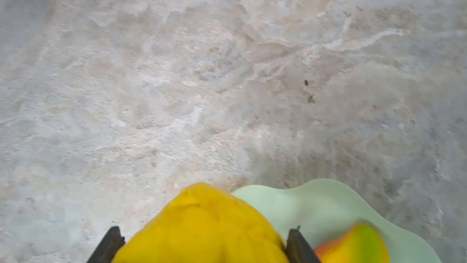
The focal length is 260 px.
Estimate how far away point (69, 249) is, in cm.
28.0
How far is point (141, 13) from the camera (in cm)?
34.7
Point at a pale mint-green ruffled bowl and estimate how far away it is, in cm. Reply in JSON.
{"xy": [323, 206], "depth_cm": 21.8}
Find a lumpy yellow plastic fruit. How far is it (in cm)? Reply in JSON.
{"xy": [204, 258], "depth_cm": 7.4}
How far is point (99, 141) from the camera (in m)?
0.31
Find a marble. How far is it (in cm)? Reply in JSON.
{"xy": [181, 21], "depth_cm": 33.4}
